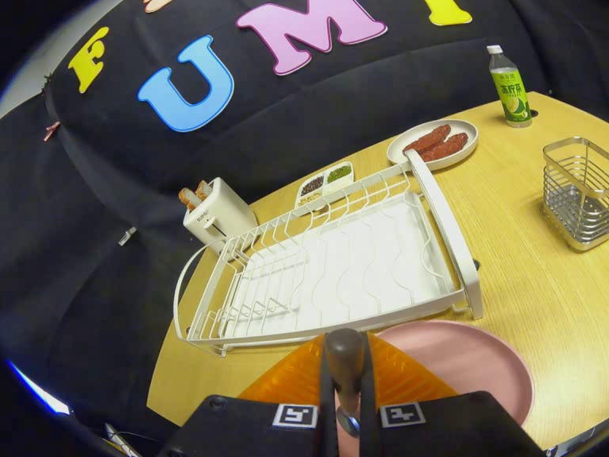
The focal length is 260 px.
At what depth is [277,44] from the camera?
21.39 inches

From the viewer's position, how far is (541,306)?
0.167 m

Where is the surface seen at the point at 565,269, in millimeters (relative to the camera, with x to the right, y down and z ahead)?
(277, 52, 169)

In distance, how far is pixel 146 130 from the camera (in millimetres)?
715

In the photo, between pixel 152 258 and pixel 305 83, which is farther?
pixel 152 258

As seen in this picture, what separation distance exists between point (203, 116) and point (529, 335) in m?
0.910

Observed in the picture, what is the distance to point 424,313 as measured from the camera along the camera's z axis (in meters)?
0.224

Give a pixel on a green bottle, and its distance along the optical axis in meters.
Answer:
[510, 88], 0.304 meters

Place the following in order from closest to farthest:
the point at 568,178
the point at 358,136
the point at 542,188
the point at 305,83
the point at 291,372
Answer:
1. the point at 291,372
2. the point at 568,178
3. the point at 542,188
4. the point at 305,83
5. the point at 358,136

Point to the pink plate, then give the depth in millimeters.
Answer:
(469, 363), 174 millimeters

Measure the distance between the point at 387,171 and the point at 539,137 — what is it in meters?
0.343

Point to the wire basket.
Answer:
[584,194]

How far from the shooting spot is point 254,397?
0.078 meters

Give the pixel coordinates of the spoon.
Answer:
(344, 355)

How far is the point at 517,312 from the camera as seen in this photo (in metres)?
0.183

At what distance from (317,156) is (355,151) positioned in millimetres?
114

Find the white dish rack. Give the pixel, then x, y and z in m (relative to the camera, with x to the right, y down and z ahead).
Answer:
[343, 269], at (0.056, 0.070, 0.375)

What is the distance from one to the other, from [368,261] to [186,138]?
72.8 centimetres

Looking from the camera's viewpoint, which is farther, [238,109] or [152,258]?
[152,258]

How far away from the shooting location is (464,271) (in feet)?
0.562

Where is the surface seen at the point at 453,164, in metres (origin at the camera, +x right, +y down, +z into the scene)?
(0.275, -0.140, 0.416)

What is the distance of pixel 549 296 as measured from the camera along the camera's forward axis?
0.547 ft
